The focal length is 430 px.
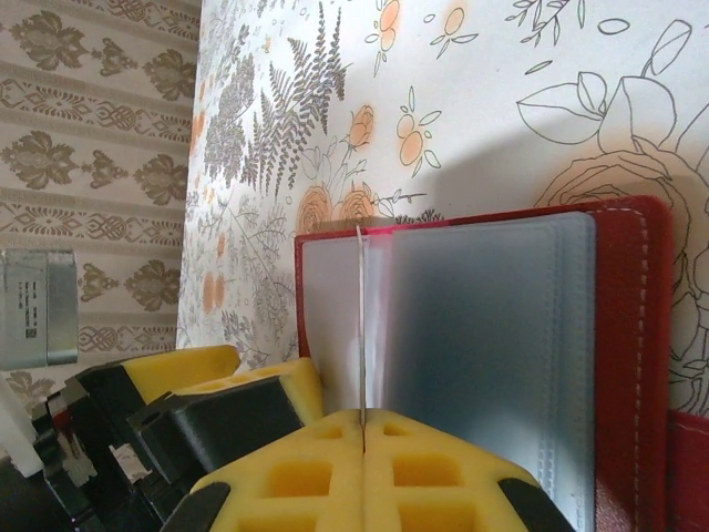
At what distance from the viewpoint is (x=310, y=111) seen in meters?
0.23

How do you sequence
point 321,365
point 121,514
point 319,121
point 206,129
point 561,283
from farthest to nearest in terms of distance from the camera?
1. point 206,129
2. point 319,121
3. point 321,365
4. point 121,514
5. point 561,283

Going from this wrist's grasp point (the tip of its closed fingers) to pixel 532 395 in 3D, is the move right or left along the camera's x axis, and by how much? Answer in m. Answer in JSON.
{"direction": "right", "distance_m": 0.038}

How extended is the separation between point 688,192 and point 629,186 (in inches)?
0.43

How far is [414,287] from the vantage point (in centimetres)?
13.3

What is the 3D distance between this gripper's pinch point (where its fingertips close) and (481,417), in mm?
34

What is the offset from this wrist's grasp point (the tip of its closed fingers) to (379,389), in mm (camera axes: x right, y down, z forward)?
(6, 7, 57)

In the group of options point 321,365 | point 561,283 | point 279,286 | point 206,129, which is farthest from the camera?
point 206,129

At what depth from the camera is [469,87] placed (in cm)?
13.2

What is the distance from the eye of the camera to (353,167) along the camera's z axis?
0.19m

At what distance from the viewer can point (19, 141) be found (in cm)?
49.3

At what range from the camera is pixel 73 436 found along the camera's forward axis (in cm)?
16.0

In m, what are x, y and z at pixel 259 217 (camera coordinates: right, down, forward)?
(-0.065, -0.032, 0.288)

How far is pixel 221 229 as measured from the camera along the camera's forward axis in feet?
1.22

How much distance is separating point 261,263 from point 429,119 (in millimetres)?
166

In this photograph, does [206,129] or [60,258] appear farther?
[206,129]

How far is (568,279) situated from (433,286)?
42mm

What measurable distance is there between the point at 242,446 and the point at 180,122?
0.55 meters

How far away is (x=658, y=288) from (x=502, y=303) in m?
0.03

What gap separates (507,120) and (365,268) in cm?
6.7

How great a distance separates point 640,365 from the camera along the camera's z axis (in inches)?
3.20

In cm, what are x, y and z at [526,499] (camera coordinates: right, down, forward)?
(2.3, 3.2, 5.8)

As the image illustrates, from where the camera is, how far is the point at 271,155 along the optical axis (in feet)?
0.91

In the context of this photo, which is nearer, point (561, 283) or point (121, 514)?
point (561, 283)

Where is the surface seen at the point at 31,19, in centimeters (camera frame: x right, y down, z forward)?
(-37.6, -28.4, 49.4)

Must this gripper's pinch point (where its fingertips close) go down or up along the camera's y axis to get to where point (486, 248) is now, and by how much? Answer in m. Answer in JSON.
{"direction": "up", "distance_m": 0.040}

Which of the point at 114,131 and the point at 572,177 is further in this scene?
the point at 114,131
